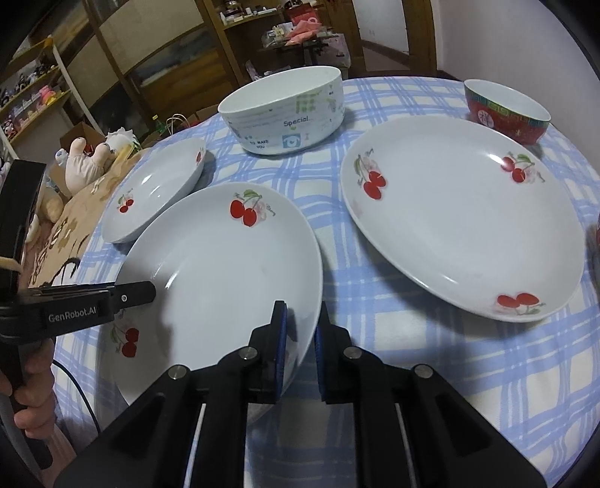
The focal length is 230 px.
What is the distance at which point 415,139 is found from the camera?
16.6 centimetres

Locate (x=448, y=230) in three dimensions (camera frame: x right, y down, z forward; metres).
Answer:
(0.097, -0.012, 0.129)

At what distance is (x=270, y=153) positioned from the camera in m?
0.23

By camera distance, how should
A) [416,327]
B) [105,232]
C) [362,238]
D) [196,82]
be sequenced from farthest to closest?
[196,82] → [105,232] → [362,238] → [416,327]

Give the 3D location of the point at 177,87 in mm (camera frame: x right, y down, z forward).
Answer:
(-778, -1032, 1059)

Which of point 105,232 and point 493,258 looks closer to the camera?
point 493,258

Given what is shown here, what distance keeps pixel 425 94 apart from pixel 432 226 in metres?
0.26

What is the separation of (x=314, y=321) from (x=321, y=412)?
50 millimetres

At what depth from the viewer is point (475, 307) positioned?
7.7 cm

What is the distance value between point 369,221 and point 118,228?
32.2 cm

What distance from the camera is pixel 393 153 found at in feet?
0.54

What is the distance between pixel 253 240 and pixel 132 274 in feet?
0.40

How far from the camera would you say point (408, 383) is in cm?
6.5

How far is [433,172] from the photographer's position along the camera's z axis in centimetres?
15.8

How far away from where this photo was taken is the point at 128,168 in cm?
39.9

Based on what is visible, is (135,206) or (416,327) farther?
(135,206)

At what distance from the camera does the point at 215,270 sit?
0.566ft

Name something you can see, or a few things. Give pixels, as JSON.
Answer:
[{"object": "red patterned bowl", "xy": [506, 113]}]
